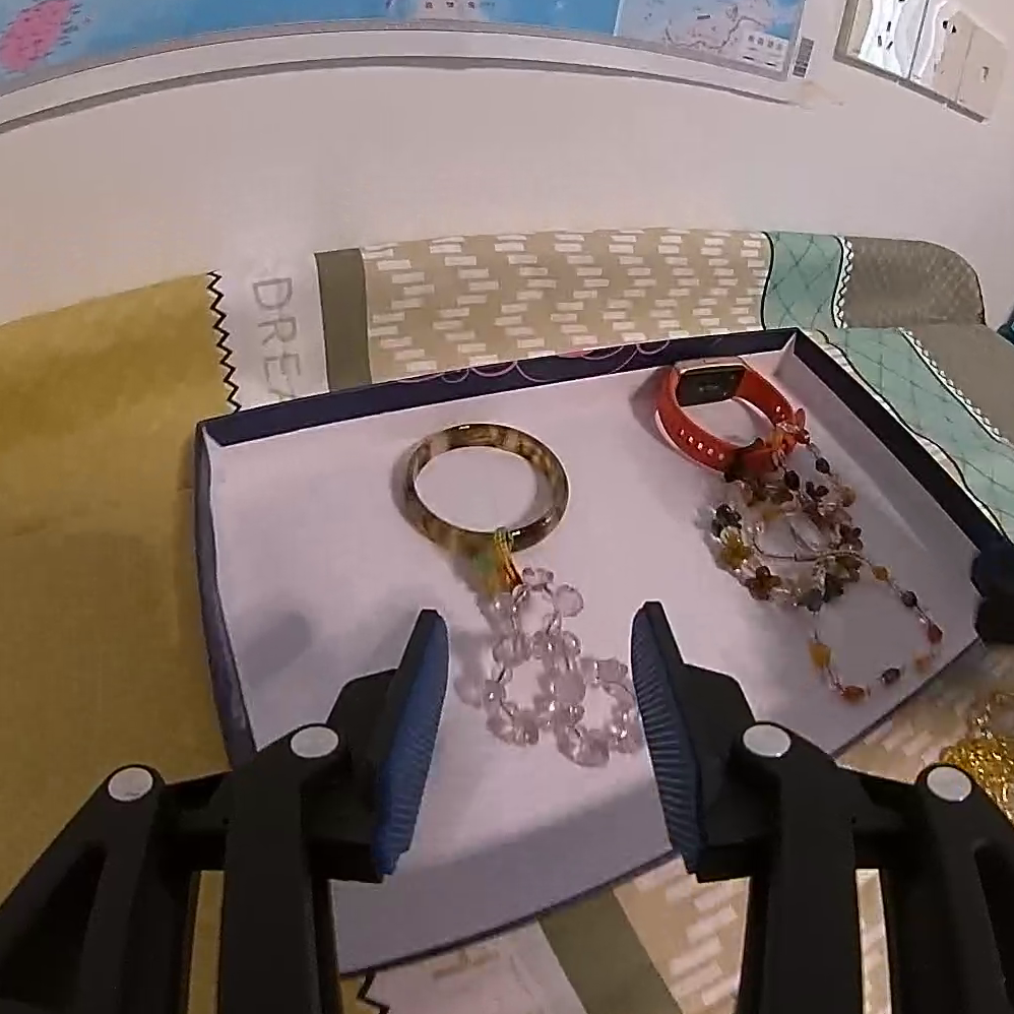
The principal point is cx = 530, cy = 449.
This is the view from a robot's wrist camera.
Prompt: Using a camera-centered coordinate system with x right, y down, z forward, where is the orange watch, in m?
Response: [0.081, -0.043, 0.287]

